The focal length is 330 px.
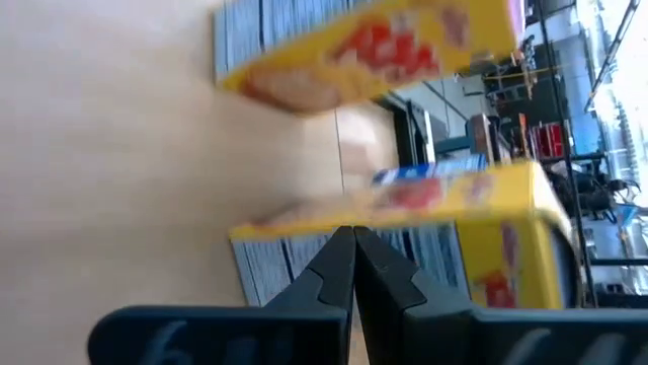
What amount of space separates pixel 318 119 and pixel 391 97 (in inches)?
9.94

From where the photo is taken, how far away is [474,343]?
0.121ft

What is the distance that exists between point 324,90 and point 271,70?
1.19 inches

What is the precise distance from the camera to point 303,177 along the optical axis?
20.6cm

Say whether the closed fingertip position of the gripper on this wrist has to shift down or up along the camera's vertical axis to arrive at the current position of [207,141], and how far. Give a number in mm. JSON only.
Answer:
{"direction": "up", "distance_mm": 39}

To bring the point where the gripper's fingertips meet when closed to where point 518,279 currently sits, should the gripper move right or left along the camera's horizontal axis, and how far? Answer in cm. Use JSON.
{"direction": "right", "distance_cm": 4.7}

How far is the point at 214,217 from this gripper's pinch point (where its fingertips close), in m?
0.072

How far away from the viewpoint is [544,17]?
4.177 meters

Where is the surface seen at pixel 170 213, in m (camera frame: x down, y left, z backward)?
(0.011, 0.062, -0.131)

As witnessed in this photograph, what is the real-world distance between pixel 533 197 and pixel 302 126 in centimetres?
14.4

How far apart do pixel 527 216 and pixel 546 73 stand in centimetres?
509.2

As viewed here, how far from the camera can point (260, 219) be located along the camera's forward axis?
0.171 m

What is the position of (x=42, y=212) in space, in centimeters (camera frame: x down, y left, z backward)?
(0.8, 8.5, -9.7)

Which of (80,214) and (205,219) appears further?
(205,219)

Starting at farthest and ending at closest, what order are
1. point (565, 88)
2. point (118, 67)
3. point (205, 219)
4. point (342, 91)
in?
point (565, 88) > point (342, 91) > point (205, 219) > point (118, 67)

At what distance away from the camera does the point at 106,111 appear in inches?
4.55

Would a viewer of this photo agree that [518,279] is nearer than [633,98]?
Yes

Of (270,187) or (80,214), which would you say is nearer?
(80,214)

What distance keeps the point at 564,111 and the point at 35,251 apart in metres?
4.970

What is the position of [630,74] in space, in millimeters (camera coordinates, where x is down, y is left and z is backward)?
(-1245, -3431, -3657)

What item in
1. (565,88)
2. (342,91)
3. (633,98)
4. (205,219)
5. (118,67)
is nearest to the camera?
(118,67)

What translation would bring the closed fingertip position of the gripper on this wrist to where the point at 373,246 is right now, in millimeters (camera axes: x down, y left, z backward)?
(-3, -2, 22)

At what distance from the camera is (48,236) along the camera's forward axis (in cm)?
9.7

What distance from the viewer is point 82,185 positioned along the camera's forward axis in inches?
4.19

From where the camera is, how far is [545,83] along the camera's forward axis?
4.120 metres

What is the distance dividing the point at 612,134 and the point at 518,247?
4.878 metres

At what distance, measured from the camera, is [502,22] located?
11.7cm
